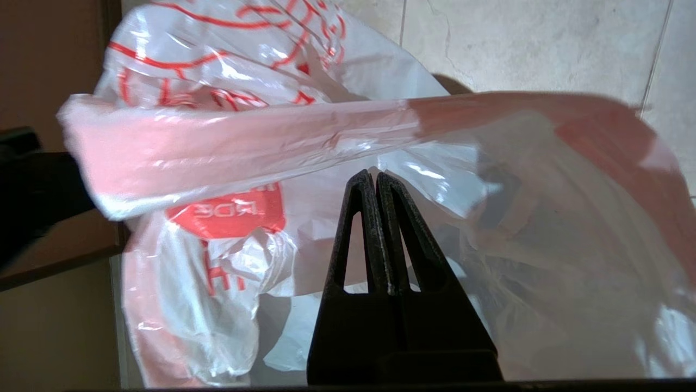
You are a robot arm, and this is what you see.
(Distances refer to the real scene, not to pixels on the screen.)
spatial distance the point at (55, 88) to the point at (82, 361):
0.608 m
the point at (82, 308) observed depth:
0.785 m
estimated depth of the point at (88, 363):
0.809 m
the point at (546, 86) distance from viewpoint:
0.447 m
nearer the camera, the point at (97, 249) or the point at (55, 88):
the point at (55, 88)
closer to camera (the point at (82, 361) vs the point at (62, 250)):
the point at (62, 250)
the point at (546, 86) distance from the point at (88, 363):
1.077 m
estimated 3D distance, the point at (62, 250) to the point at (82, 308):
0.202 m
